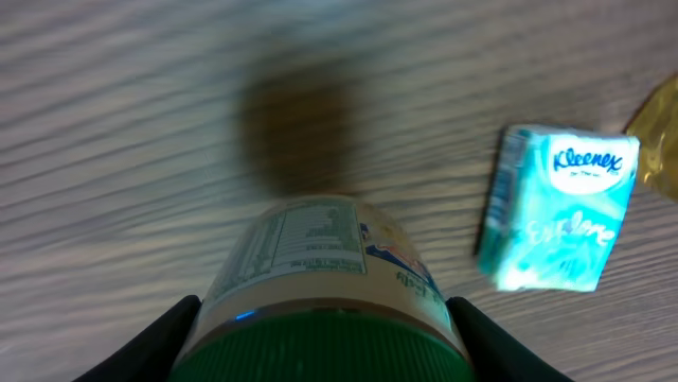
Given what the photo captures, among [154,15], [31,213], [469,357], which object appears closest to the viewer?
[469,357]

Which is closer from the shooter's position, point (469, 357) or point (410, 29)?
point (469, 357)

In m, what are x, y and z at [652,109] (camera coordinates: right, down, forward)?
(0.151, -0.038, 0.162)

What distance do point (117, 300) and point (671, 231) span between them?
30.3 cm

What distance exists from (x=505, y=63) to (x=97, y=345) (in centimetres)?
24.7

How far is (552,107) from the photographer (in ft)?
0.525

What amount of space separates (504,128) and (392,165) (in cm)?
5.6

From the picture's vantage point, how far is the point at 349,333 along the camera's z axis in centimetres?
5.9

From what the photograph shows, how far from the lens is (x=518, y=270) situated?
157mm

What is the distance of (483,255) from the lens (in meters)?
0.174

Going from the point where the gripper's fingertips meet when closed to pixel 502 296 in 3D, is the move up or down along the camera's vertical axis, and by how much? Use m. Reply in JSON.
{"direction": "down", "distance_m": 0.027}

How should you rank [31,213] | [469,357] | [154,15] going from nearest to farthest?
[469,357]
[154,15]
[31,213]

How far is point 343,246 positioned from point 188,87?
0.338ft

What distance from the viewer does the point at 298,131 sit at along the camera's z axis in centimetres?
15.2

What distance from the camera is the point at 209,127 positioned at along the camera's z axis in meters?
0.148

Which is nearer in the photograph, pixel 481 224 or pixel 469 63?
pixel 469 63

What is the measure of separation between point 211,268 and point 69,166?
7.7 centimetres

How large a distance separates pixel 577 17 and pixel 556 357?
200 millimetres

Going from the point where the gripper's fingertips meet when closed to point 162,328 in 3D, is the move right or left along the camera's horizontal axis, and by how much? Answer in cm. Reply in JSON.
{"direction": "left", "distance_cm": 3.7}

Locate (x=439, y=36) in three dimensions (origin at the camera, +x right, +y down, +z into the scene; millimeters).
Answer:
(43, -64, 144)

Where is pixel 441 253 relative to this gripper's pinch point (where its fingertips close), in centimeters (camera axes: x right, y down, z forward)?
(5.6, -0.1, 8.8)

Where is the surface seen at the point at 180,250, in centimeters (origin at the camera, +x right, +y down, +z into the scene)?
(-7.6, 3.0, 16.7)

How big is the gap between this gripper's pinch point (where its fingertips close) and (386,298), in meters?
0.032

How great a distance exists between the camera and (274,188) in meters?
0.161

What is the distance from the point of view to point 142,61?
0.446 ft

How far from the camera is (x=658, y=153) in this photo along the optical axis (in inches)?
6.22
